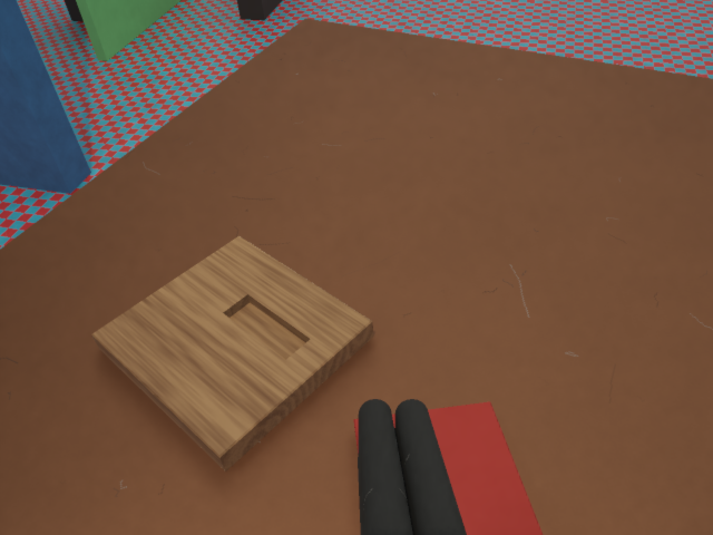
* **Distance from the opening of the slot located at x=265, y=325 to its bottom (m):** 0.005 m
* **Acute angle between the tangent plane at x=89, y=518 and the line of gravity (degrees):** 90 degrees
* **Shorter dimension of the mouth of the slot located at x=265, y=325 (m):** 0.012 m
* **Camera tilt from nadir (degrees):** 46 degrees
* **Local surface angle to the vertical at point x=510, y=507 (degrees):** 79 degrees
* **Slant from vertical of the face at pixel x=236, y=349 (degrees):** 90 degrees
